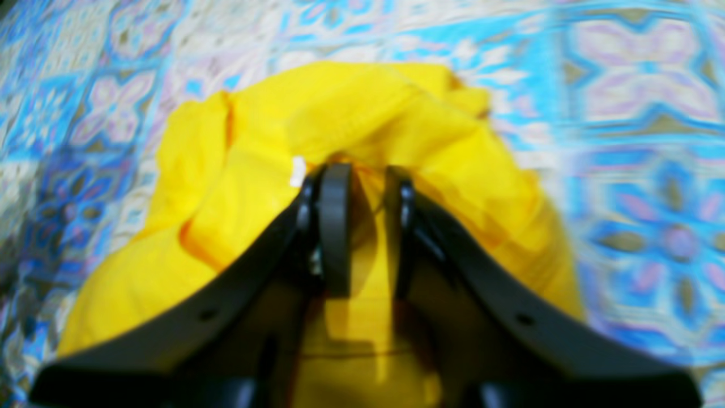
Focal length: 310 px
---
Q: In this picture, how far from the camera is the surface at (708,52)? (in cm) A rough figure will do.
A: Depth: 15 cm.
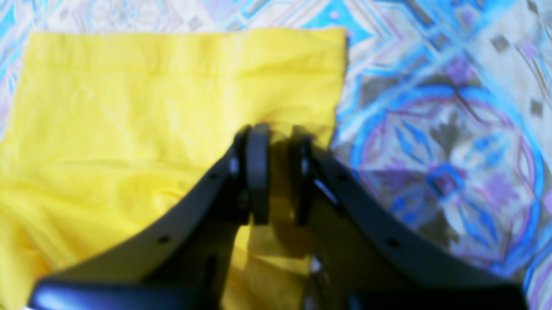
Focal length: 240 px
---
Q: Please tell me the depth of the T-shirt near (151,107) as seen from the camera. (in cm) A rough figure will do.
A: Depth: 13 cm.
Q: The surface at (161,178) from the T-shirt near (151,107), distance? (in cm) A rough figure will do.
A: About 4 cm, straight-line.
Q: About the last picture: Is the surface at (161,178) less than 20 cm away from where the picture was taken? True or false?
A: true
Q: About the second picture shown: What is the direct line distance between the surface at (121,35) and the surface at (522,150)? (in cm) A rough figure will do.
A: It's about 21 cm.
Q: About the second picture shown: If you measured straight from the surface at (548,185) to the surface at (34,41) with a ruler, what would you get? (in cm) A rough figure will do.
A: About 28 cm.
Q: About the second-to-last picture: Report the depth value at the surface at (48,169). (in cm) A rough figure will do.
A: Around 25 cm.
